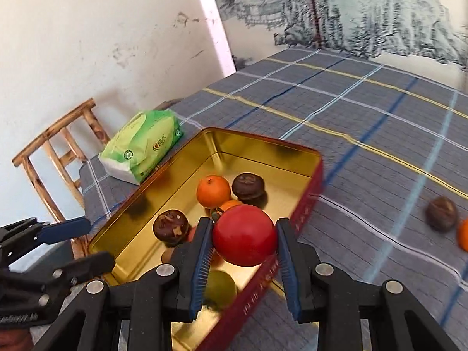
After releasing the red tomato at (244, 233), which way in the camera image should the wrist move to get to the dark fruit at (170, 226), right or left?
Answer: Left
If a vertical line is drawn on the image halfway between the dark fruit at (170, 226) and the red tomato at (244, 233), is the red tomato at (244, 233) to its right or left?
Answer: Right
